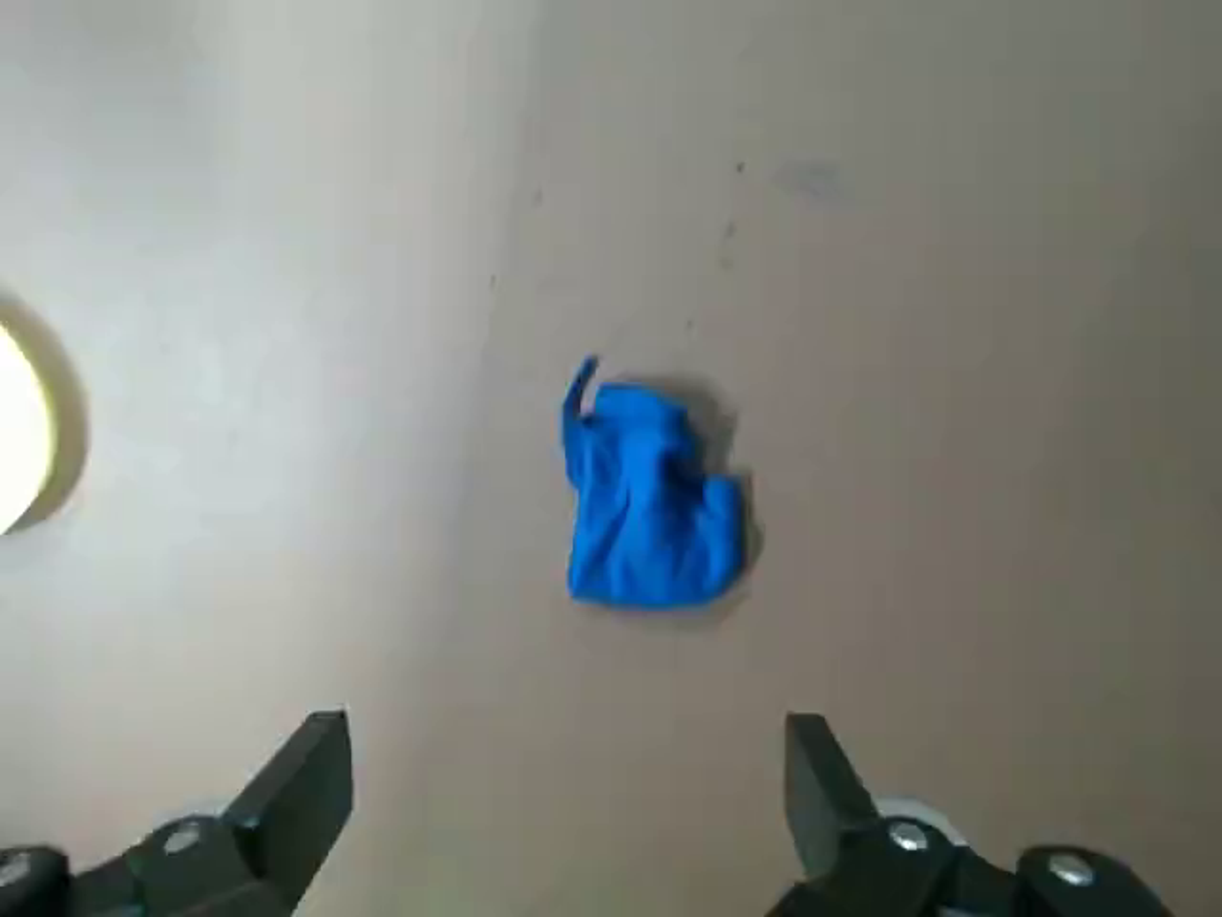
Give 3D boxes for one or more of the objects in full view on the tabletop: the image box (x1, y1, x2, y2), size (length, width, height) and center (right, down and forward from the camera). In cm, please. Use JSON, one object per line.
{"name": "blue cloth", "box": [561, 357, 745, 609], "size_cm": [16.0, 11.5, 3.6], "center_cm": [2.8, 2.1, 47.6]}

